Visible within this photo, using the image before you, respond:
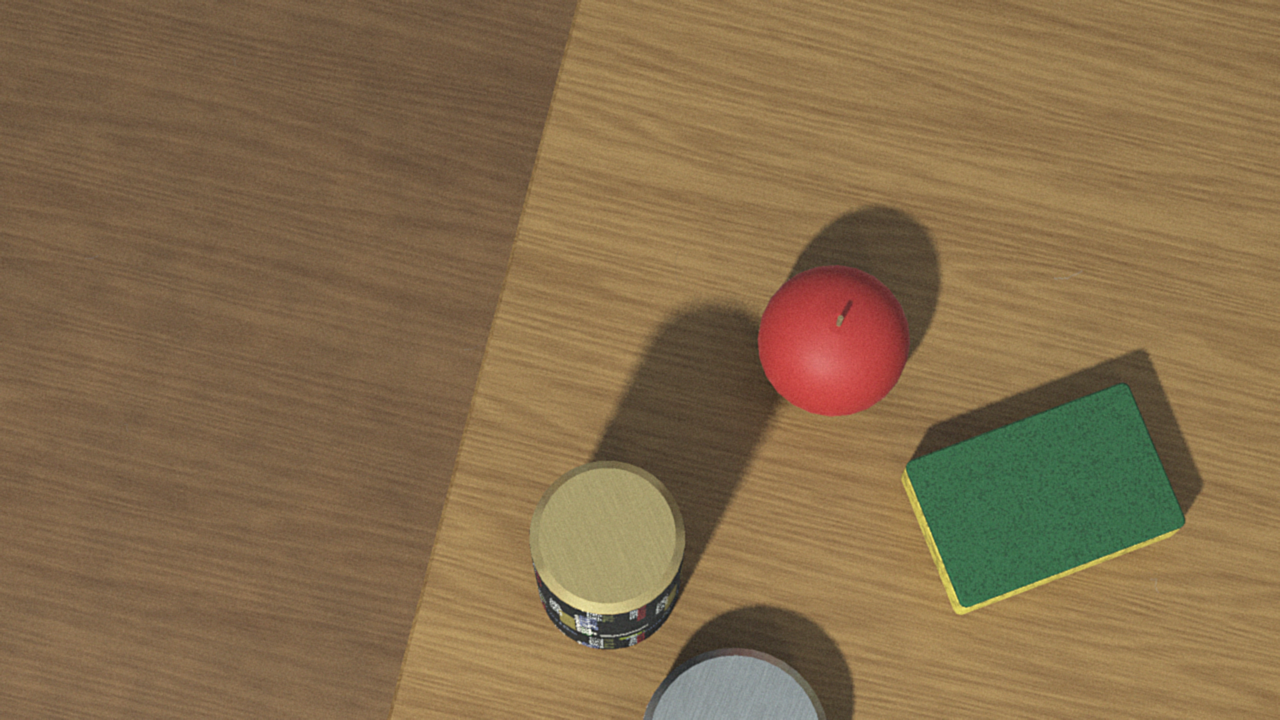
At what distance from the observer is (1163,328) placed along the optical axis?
1.323 meters

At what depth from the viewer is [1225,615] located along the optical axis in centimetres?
129.2

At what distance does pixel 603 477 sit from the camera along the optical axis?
1181 millimetres

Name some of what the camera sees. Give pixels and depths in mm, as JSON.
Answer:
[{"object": "sponge", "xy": [1042, 498], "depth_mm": 1275}]

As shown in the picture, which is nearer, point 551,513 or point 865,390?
point 551,513

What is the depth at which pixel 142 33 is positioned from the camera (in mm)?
2243

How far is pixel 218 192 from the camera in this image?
7.259 ft

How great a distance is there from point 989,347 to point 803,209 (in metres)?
0.111

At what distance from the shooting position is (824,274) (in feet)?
4.173

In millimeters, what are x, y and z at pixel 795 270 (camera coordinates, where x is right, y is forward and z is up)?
(74, 1329, 43)

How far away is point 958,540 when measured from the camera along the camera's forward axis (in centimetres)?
127.1

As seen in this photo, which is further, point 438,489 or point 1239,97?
point 438,489

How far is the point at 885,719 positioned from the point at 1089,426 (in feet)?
0.540

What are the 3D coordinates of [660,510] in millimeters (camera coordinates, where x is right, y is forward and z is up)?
(9, 1178, -64)

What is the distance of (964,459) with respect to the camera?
50.37 inches

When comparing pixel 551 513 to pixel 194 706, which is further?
pixel 194 706

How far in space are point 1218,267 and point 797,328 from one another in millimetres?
219

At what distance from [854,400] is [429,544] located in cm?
92.6
